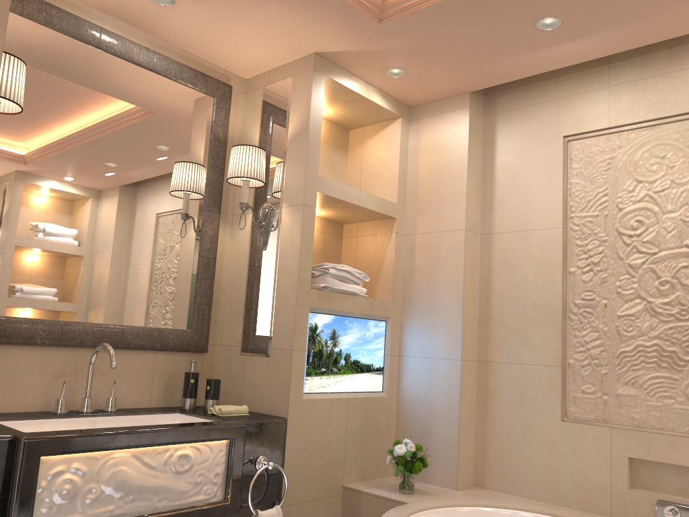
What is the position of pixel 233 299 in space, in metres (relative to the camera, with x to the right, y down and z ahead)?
(-0.54, 0.20, 2.88)

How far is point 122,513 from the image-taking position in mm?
1918

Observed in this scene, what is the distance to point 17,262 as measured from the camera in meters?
2.19

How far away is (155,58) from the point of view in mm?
2642

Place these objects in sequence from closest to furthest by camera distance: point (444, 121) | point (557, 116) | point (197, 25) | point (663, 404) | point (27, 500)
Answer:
1. point (27, 500)
2. point (663, 404)
3. point (197, 25)
4. point (557, 116)
5. point (444, 121)

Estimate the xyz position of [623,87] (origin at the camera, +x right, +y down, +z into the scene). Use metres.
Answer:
(1.26, -0.77, 2.70)

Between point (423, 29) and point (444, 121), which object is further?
point (444, 121)

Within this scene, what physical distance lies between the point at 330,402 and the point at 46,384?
1.17 m

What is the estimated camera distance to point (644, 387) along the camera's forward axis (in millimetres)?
2473

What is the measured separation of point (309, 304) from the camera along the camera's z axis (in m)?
2.64

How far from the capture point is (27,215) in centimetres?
222

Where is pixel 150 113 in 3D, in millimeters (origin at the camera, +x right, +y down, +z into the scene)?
(-857, -640, 2633)

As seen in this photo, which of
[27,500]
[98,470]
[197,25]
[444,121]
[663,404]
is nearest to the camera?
[27,500]

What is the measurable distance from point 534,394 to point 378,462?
83 centimetres

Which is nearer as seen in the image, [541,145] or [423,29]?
[423,29]

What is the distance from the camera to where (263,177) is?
2693 millimetres

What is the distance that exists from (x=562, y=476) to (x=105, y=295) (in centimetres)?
210

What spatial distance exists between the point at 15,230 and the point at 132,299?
0.53m

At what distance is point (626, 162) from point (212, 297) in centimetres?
198

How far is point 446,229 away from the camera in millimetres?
3031

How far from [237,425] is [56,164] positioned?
48.2 inches

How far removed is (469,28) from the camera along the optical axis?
97.3 inches

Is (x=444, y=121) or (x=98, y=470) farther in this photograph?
(x=444, y=121)
